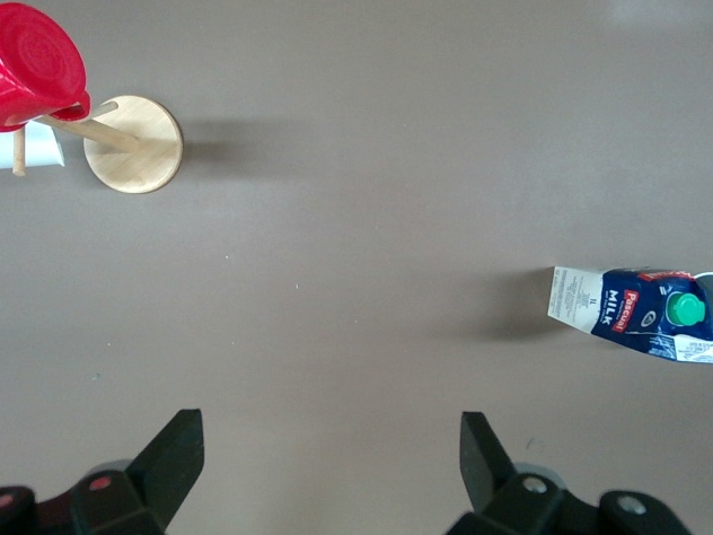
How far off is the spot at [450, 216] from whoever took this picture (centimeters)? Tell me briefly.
About 59.3 centimetres.
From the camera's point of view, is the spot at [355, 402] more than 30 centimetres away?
yes
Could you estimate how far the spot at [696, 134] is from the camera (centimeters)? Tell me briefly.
I'd say 58.5 centimetres.
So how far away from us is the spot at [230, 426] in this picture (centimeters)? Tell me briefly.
Its depth is about 61.9 centimetres.
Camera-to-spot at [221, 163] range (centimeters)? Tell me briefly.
The spot at [221, 163] sits about 58.4 centimetres away.
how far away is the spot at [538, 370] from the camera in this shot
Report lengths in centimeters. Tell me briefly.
61.5 centimetres from the camera.
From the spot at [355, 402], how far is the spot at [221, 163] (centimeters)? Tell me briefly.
Around 37.7 centimetres.
